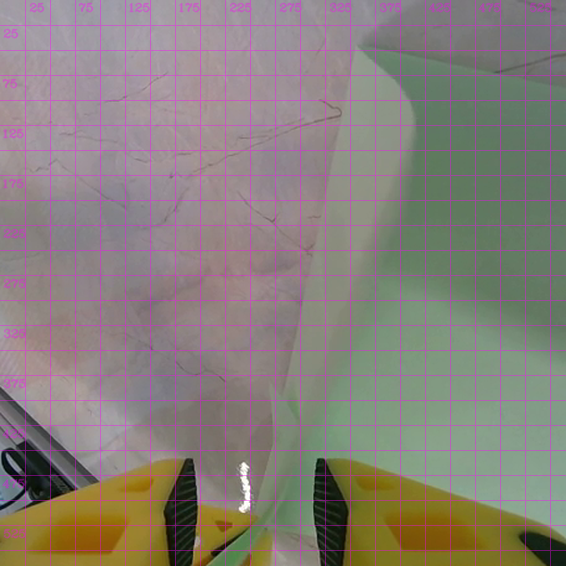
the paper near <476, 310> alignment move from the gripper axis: 0.052 meters right / 0.020 meters up
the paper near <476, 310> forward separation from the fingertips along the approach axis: 0.033 meters
